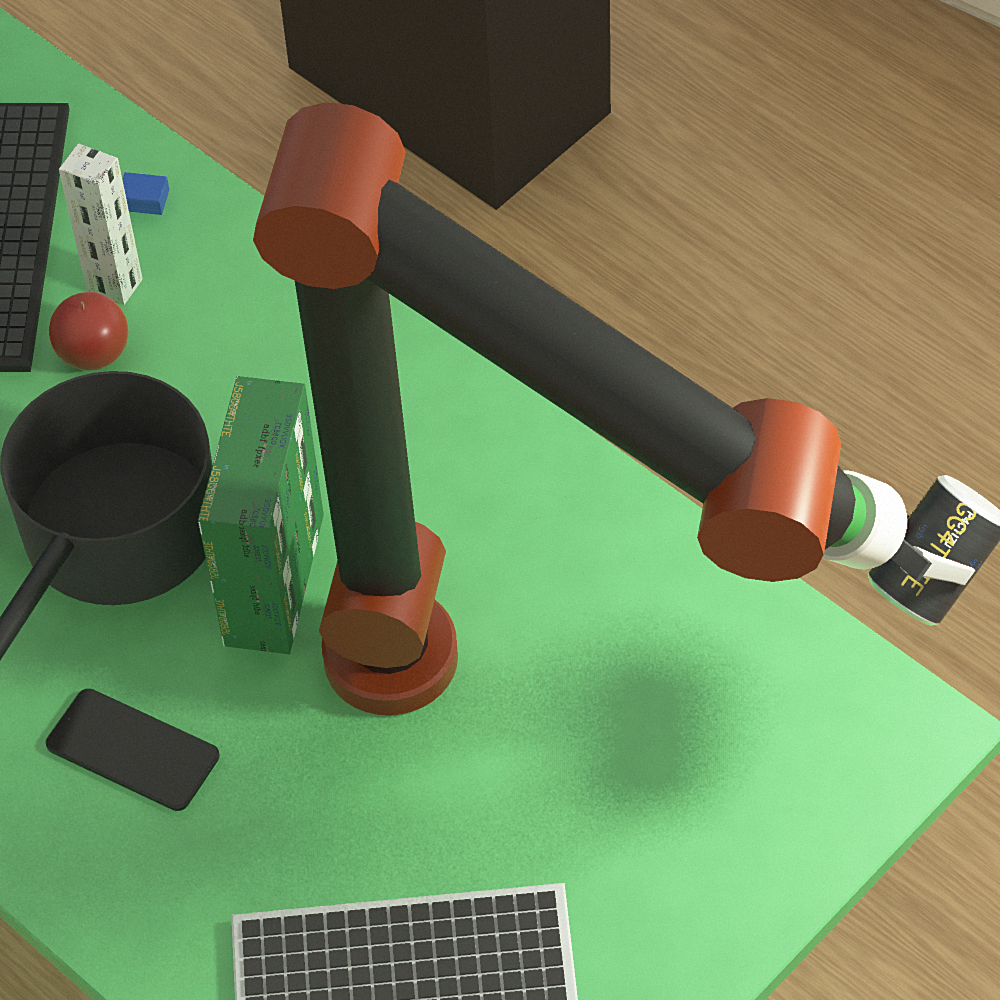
Q1. What is the distance between the camera and the block at (145, 192), in m?
A1. 3.3

Q2. How much distance lies between the block at (145, 192) and the can at (945, 535), point to point, in m?
A2. 1.1

Q3. How far into the scene is the box at (101, 223), counting from the camera, in m?
A3. 3.1

Q4. Which is closer to where the photo was taken from, the point at (143, 21) or the keyboard at (411, 949)?
A4. keyboard at (411, 949)

Q5. Of the point at (45, 209) and the can at (945, 535), is the latter farther from the camera?
A5. no

Q6. In this picture, how far from the camera is the point at (152, 765), in m?
A6. 2.9

